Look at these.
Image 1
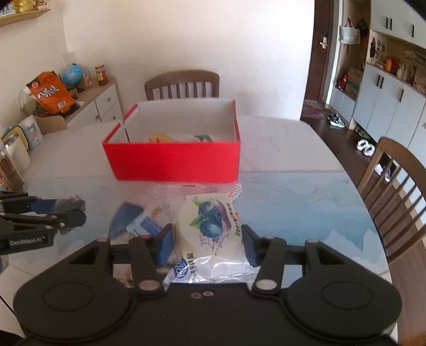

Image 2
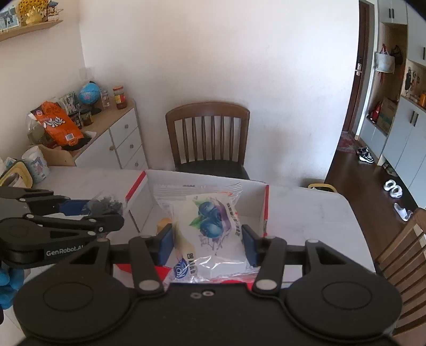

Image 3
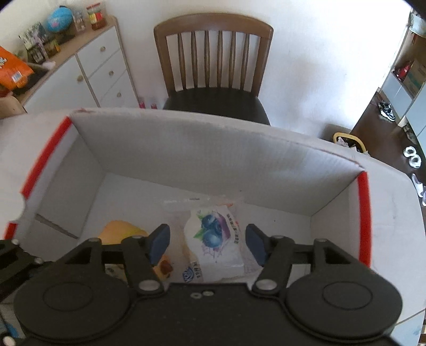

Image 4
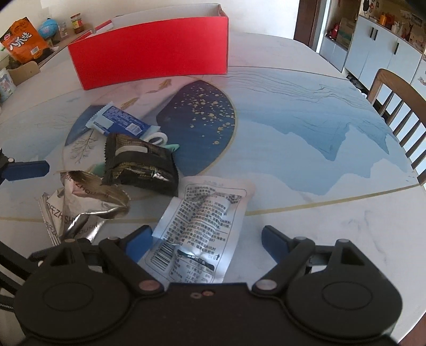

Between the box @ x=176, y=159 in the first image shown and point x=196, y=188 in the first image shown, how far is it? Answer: 3.0 in.
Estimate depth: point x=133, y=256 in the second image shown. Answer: 3.0 in.
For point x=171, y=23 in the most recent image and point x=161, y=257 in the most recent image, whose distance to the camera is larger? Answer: Point x=171, y=23 in the most recent image.
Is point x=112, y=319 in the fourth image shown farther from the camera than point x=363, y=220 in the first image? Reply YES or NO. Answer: NO.
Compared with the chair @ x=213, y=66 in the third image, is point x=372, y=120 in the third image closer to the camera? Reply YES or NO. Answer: NO.
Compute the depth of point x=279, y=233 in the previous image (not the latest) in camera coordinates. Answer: 8.1 in.
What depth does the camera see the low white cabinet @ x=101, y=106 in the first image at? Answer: 37.7 in.
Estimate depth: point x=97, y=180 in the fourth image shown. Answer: 5.7 in.
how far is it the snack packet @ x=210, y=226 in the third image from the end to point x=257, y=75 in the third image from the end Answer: 39.3 in.
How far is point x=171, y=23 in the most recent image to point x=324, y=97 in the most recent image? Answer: 10.8 in.
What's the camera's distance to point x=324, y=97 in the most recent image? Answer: 10.9 in.
